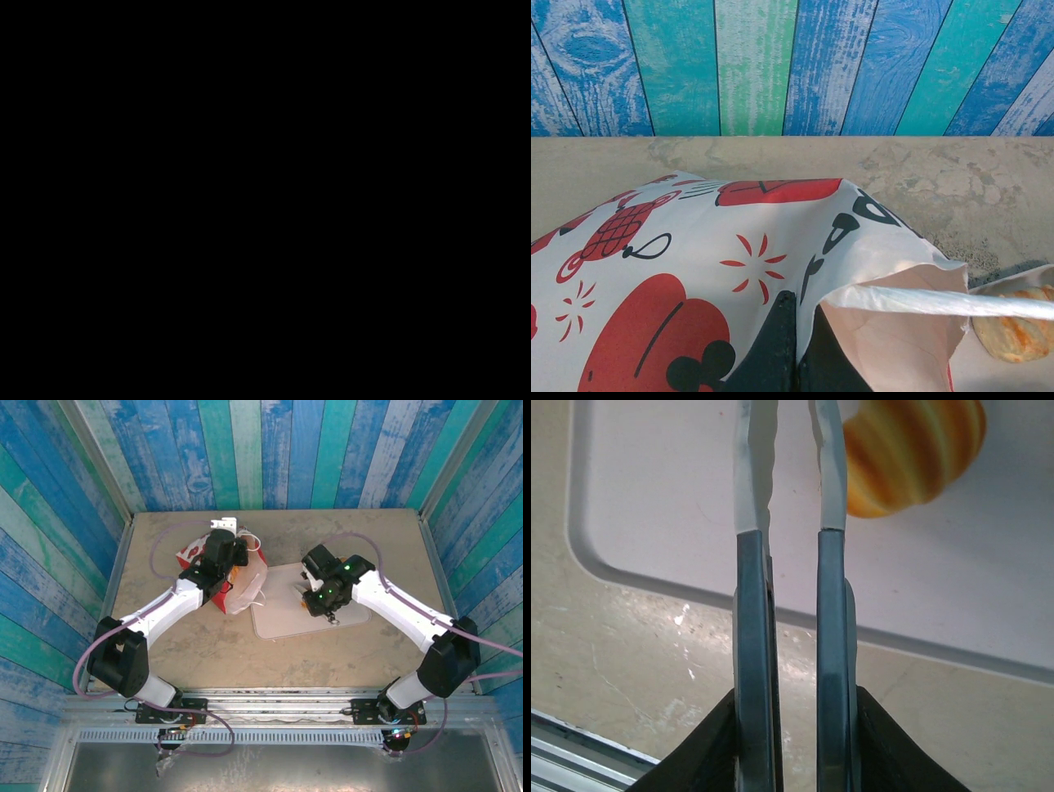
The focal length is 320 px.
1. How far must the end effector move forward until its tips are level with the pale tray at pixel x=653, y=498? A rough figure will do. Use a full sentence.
The axial distance from the jaws to the pale tray at pixel x=653, y=498 is 15 centimetres.
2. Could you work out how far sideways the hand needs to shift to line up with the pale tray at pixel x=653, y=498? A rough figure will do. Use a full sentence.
The lateral shift required before the jaws line up with the pale tray at pixel x=653, y=498 is 10 centimetres left.
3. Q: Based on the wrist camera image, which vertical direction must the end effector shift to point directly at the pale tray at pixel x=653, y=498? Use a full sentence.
To point straight at the pale tray at pixel x=653, y=498, the robot's hand shifts in its camera picture up.
